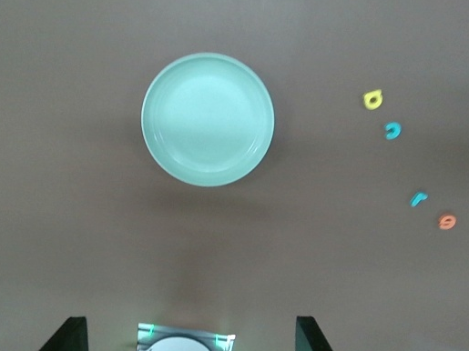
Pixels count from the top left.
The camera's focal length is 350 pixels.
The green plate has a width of 0.198 metres.
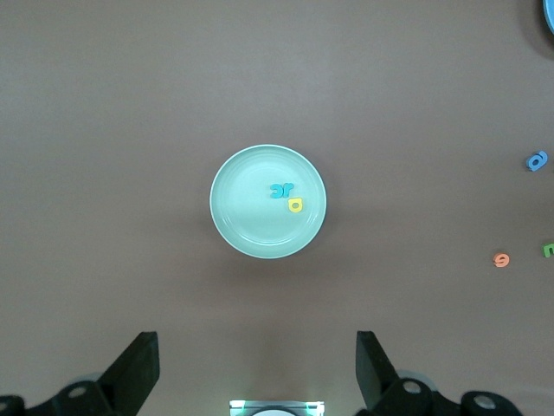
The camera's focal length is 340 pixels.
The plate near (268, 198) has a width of 0.199 metres.
